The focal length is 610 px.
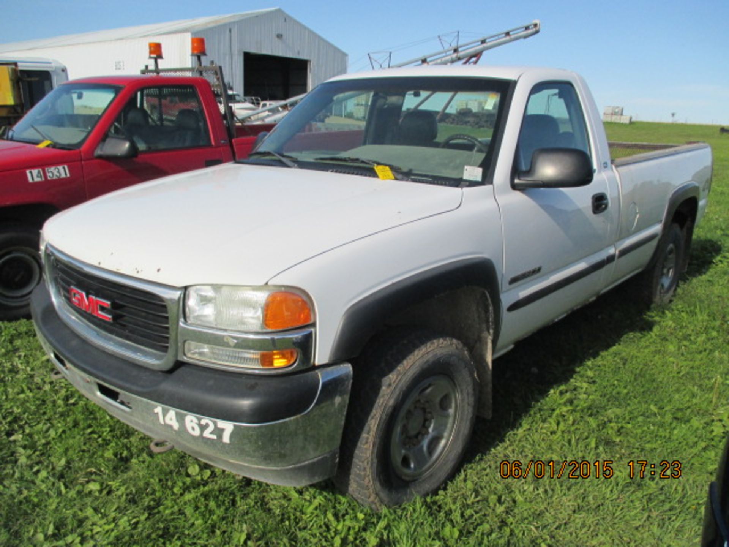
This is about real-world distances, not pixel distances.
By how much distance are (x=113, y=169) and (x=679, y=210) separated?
4.53m

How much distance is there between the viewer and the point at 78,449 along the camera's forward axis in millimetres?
2922

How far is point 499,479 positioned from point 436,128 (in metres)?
1.81

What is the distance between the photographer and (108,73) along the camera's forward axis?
109 feet

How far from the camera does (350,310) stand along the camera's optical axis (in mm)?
2121

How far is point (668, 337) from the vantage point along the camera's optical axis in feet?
14.6

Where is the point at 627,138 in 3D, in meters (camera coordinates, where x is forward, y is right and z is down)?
(21.94, 9.44, -4.83)

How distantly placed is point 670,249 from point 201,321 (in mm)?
4257

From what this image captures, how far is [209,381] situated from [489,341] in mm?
1386

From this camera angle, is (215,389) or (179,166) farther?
(179,166)

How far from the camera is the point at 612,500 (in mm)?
2727

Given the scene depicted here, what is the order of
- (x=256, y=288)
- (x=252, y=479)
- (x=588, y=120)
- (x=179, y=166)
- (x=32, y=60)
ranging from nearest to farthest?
(x=256, y=288)
(x=252, y=479)
(x=588, y=120)
(x=179, y=166)
(x=32, y=60)

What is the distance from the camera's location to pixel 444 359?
254cm

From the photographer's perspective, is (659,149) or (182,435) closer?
(182,435)

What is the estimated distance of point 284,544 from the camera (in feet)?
7.77

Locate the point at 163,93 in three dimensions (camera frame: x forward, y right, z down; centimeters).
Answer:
(524, -172, -155)

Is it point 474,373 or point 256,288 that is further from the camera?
point 474,373

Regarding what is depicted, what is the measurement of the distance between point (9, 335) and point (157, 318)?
2.63 m

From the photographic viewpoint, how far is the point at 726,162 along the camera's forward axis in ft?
63.2

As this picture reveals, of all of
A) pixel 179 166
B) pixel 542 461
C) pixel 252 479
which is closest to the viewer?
pixel 252 479

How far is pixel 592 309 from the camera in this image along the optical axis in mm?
5047

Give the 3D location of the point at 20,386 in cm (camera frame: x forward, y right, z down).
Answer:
(350, -197, 65)

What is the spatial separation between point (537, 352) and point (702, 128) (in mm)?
47342
